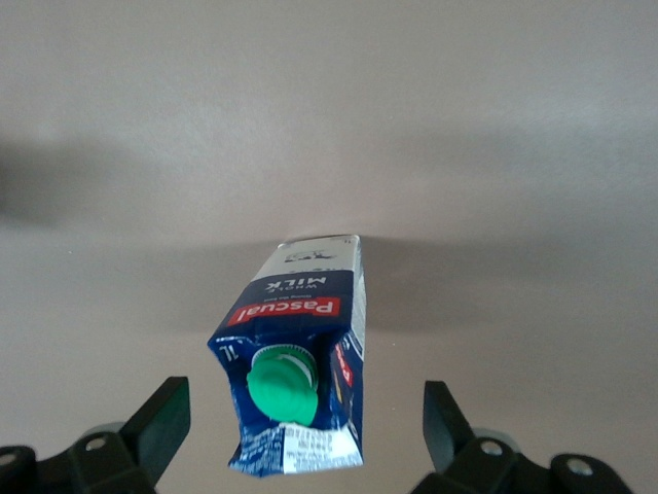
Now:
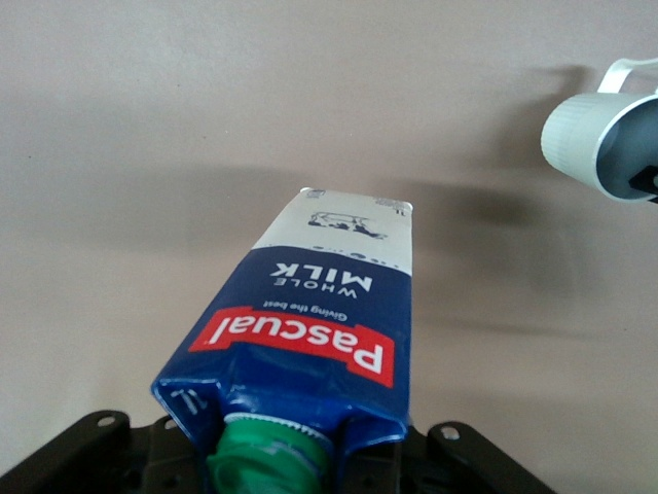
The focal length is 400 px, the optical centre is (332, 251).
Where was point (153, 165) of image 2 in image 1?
hidden
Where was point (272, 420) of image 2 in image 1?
moved
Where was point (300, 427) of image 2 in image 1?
moved
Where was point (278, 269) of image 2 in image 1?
moved
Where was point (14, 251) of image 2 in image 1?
hidden
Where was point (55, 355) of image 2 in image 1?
out of view
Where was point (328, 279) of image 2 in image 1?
moved
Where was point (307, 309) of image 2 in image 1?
moved
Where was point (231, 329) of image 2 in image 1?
moved
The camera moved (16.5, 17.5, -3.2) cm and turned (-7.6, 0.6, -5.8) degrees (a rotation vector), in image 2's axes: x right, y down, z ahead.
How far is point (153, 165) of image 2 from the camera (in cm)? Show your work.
Match in image 1: hidden, so can't triangulate
Depth by eye ≈ 45.5 cm
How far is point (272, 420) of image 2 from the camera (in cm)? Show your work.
Match in image 1: it moved, so can't triangulate
Depth by eye ≈ 9.3 cm
